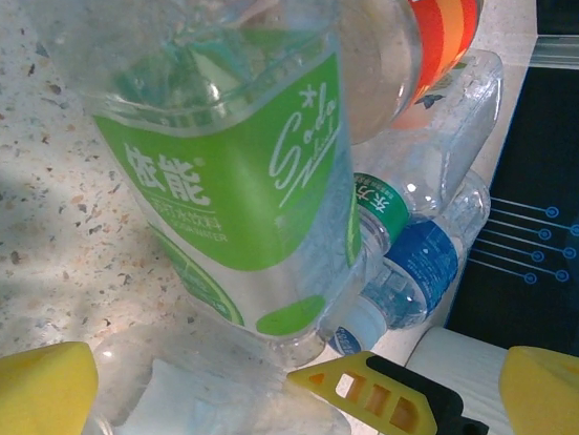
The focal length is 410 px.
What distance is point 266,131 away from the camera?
8.5cm

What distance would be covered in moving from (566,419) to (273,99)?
80 millimetres

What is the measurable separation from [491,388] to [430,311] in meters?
0.287

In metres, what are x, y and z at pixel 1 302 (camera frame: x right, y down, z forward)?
(-0.076, 0.022, 0.106)

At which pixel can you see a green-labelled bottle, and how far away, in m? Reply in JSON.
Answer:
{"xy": [238, 174], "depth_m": 0.086}

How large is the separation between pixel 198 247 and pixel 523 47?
62.3 cm

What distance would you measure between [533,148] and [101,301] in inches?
28.49

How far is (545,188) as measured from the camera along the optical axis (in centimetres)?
65.2

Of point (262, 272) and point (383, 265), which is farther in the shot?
point (383, 265)

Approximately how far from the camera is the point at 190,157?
8.2cm

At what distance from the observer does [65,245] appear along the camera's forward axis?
0.381 ft

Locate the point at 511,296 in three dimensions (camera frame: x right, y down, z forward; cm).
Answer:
(36.0, 12.9, 65.8)

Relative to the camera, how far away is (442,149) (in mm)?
212

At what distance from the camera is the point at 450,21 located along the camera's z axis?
14.3 centimetres

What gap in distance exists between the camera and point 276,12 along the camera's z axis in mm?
82

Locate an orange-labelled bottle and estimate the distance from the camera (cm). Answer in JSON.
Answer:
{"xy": [437, 17], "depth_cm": 13.2}

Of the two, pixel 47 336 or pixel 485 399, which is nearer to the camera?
pixel 47 336

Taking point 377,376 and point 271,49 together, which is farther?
point 377,376

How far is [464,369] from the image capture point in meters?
0.471
